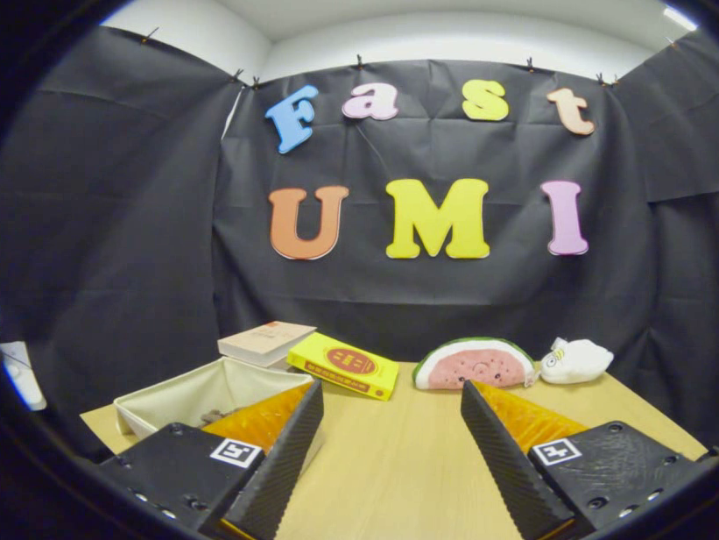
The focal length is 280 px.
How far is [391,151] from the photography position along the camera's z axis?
3.172 feet

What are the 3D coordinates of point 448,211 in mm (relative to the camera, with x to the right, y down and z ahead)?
(306, -232, 928)

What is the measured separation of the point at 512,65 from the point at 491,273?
3.585ft

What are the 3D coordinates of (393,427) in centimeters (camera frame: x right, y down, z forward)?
(5.4, 36.0, 47.7)

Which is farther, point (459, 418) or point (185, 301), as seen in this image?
point (185, 301)

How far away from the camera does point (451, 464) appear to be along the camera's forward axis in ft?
1.104

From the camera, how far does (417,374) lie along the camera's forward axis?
64.9cm

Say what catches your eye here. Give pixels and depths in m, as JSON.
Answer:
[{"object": "plush watermelon slice", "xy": [475, 365], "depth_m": 0.596}, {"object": "pale book", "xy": [265, 342], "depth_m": 0.711}, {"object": "small white plush toy", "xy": [575, 360], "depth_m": 0.513}, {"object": "worktop", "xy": [393, 467], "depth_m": 0.345}, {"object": "flat yellow carton", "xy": [345, 365], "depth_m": 0.651}]

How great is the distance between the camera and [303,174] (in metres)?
1.068

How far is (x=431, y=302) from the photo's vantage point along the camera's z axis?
0.946 metres

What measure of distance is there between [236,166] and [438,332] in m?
1.143

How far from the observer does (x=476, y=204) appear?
0.898 metres

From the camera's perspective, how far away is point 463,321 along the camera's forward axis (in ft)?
3.007

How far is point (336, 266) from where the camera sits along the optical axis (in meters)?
1.040

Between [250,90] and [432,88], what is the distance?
92.5 centimetres

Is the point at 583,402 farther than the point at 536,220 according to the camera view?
No

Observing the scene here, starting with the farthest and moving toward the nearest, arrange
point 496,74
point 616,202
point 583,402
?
point 496,74
point 616,202
point 583,402

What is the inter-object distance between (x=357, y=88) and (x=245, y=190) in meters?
0.701
